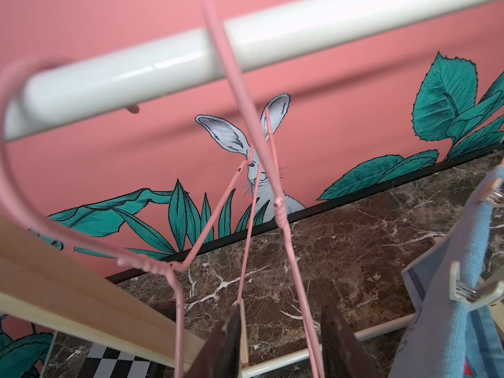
[request] Where in the image can you see a white rail?
[reply] (274,34)
